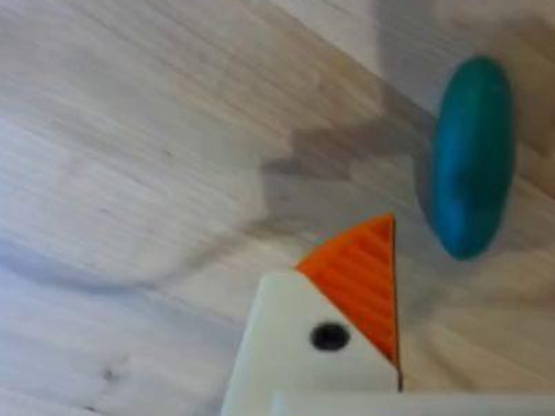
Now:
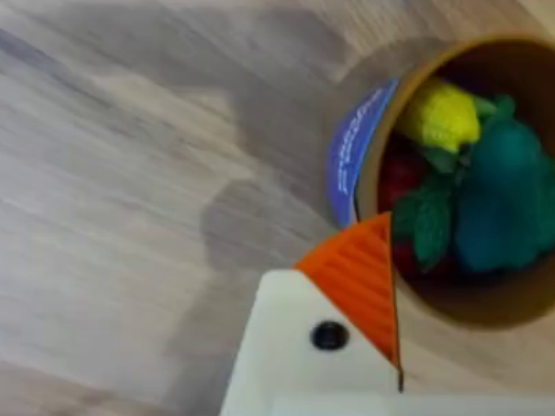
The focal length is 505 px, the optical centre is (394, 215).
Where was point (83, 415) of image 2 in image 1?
[360, 106]
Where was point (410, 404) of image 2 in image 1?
on the gripper
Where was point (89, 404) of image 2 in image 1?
[368, 93]
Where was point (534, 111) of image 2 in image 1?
out of view
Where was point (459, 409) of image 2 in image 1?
on the gripper
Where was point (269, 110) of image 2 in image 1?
out of view
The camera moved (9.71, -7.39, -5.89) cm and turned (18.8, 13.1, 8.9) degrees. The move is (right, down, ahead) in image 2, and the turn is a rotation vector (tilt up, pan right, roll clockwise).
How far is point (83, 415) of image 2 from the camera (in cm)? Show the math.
Same point in image 1: (360, 106)
Lens distortion: small
Corrected for the turn = (360, 106) rotated by (-18.8, -13.1, -8.9) degrees = (237, 289)
Disparity in x = 237 - 83 = 154 px
Pixels from centre = 237 - 394 = -157 px
Depth = (focal length * move right - pixels from centre * move ahead) / disparity = (505 * 9.71 - (-157) * (-5.89)) / 154 = (4903.55 - 924.73) / 154 = 3978.82 / 154 = 25.8 cm
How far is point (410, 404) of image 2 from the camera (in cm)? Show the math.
Same point in image 1: it moves with the camera, so can't triangulate
Depth ~ 9.1 cm
